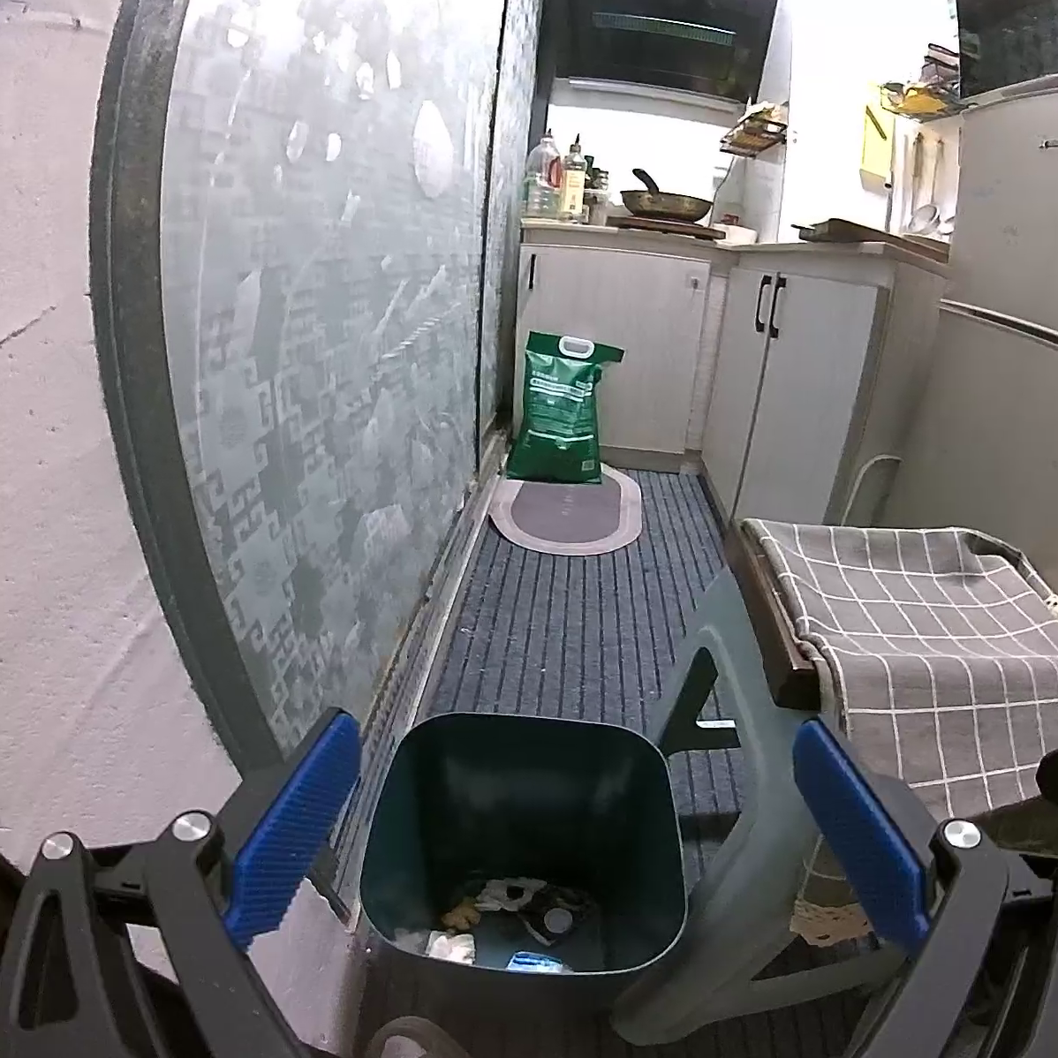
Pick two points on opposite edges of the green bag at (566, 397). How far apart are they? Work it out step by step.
Real size ≈ 41.8 cm
Opposite edges: (554, 481), (576, 337)
Size in pixels = √((576 - 554)² + (481 - 337)²) = 146 px
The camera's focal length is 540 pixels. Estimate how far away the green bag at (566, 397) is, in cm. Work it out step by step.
Depth = focal length × real size / size in pixels = 540 × 41.8 / 146 = 154.6 cm
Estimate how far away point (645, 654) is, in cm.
94.8
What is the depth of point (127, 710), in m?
0.163
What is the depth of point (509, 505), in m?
1.362
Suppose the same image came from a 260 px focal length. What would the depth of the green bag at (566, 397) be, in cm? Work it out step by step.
Depth = focal length × real size / size in pixels = 260 × 41.8 / 146 = 74.4 cm
